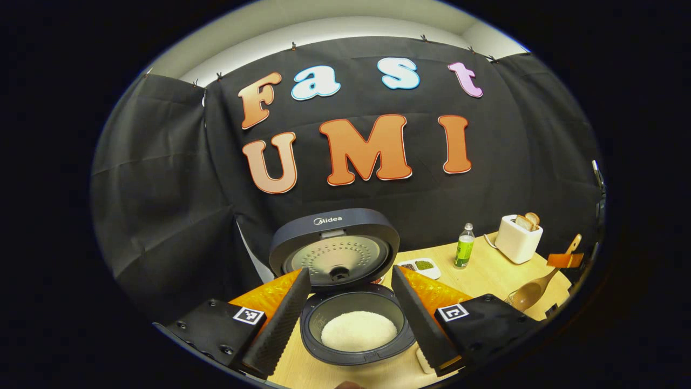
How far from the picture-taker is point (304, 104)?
67.5 centimetres

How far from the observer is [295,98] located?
672 millimetres

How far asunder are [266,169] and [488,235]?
4.002 feet

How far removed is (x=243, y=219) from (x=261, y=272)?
456mm

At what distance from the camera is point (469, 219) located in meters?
0.673

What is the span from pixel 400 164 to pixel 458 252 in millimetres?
466

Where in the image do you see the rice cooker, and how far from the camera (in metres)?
(351, 302), 0.354 metres

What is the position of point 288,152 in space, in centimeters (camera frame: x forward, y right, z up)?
(74.8, -26.2, 23.9)

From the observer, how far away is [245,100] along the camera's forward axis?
0.695m

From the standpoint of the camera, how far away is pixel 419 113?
60.5cm

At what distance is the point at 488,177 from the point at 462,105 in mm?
404

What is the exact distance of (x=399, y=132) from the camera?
0.641 meters

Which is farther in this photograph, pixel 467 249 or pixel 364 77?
pixel 364 77

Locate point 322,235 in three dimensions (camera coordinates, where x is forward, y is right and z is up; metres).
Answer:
(0.226, -0.030, -0.059)

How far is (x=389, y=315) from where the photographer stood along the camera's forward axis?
1.032 feet

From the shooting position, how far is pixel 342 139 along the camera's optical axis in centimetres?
69.0

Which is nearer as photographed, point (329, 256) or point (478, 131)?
point (329, 256)

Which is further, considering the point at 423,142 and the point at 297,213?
the point at 297,213
